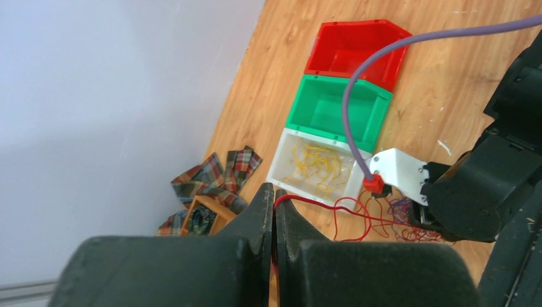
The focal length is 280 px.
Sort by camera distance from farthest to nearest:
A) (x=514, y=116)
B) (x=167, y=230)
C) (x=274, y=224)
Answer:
(x=167, y=230), (x=514, y=116), (x=274, y=224)

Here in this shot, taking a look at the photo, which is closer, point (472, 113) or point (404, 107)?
point (472, 113)

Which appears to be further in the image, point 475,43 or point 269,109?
point 269,109

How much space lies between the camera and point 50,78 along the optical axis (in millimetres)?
515

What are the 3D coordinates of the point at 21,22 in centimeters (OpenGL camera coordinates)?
(-43.2, 22.8, -46.5)

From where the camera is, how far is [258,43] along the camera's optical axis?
2.649ft

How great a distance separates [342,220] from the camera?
0.55m

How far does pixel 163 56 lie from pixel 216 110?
215 mm

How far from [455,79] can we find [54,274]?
3.053 feet

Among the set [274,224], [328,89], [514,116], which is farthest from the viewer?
[328,89]

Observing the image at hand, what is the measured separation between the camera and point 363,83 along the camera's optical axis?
50.7 centimetres

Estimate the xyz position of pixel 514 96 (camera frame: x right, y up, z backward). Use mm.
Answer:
(186, 46, -213)

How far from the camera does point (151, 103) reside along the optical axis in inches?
26.45

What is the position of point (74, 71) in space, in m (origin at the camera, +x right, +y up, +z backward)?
(-0.398, 0.168, -0.538)

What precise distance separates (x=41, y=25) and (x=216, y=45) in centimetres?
37.7

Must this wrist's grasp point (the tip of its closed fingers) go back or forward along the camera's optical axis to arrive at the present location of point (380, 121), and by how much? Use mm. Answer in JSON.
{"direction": "forward", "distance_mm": 371}

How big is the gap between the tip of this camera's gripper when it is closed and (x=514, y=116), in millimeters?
213

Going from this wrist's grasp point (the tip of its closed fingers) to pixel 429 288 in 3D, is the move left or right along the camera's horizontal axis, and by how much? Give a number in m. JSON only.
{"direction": "right", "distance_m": 0.018}

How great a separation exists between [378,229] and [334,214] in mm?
90

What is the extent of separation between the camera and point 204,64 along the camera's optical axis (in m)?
0.74

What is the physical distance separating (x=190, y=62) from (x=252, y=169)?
320 mm

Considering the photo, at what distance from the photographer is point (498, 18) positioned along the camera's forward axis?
0.47m

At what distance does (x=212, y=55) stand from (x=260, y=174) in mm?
353

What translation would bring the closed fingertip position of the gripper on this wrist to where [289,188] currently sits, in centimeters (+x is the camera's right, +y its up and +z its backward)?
(2.8, -4.5, -40.2)

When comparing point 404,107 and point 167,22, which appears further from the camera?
point 167,22

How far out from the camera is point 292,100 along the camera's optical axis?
69.2 centimetres

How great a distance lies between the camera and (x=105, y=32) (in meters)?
0.56
